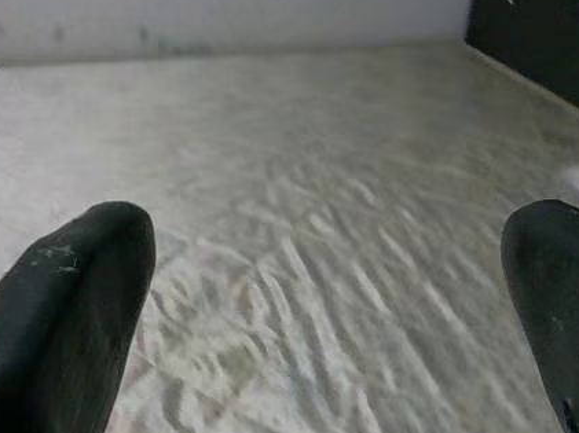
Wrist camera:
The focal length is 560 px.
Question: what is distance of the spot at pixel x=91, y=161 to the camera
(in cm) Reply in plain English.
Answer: Measured from the camera, the spot at pixel x=91, y=161 is 88.8 cm away.

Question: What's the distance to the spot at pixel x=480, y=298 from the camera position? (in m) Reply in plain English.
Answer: The distance between the lens and the spot at pixel x=480, y=298 is 0.660 m.

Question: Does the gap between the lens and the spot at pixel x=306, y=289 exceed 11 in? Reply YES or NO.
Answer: YES

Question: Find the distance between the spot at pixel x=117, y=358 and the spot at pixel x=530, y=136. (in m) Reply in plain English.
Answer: The segment joining the spot at pixel x=117, y=358 and the spot at pixel x=530, y=136 has a length of 1.057 m.

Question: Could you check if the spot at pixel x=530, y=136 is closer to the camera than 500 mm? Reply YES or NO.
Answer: NO

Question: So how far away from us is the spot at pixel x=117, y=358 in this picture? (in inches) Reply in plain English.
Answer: In camera coordinates, the spot at pixel x=117, y=358 has a depth of 3.5 in.

